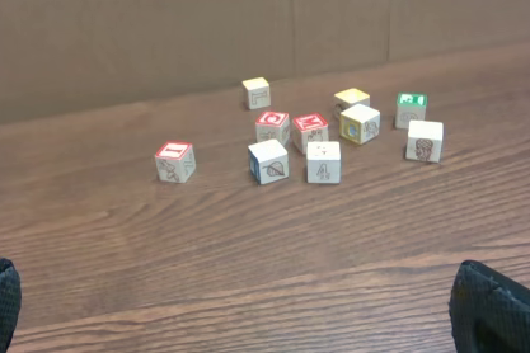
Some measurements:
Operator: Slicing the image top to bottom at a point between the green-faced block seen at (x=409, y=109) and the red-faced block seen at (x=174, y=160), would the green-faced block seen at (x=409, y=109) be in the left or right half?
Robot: right
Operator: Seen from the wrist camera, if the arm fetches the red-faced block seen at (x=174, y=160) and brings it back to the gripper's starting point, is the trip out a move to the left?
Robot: yes
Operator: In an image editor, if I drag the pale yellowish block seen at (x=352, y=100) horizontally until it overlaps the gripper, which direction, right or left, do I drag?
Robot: left
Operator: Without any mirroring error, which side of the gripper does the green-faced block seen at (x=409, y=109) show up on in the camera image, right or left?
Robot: right
